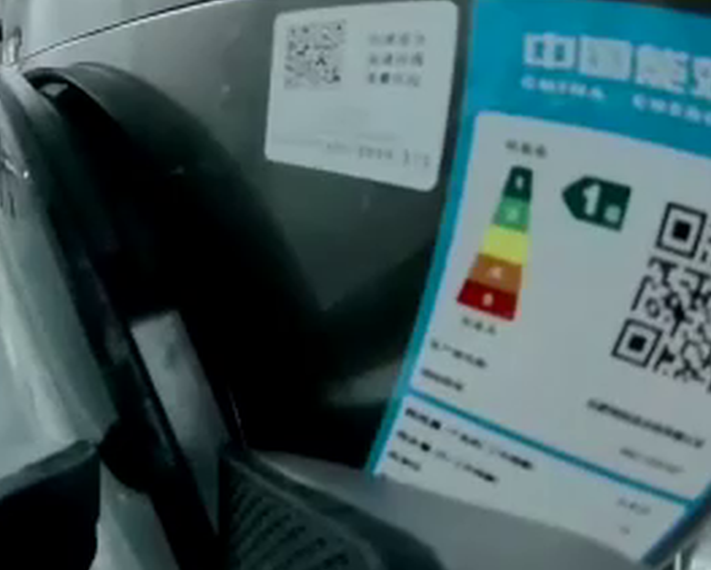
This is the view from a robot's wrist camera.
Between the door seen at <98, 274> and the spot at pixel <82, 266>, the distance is 5 mm.
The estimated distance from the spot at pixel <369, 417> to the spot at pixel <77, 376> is 72 mm.
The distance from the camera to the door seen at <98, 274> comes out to 85 mm.
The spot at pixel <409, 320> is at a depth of 79 mm.
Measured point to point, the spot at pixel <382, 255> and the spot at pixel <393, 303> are 9 mm apart.
